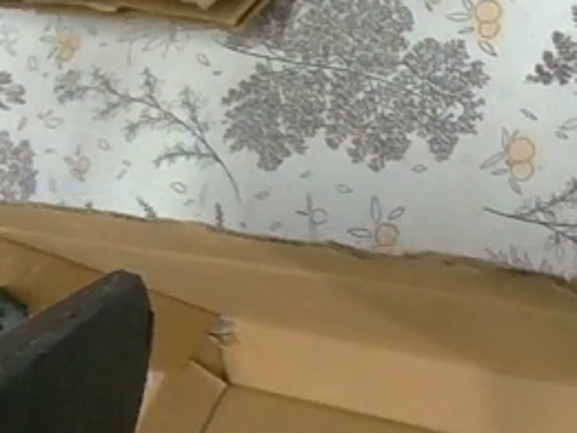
Pixel (396,387) or pixel (96,123): which one is farther away from the camera?
=> Pixel (96,123).
Which is at a greater distance from the camera, pixel (78,329) or pixel (163,396)?
=> Pixel (163,396).
i need the depth for pixel (349,185)
Answer in millimetres.
=> Approximately 383 mm.
what depth is pixel (349,227) at
Answer in millimetres.
=> Approximately 378 mm.
What's the z-distance of pixel (262,396) from the camera? Answer in millimetres.
=> Approximately 374 mm.
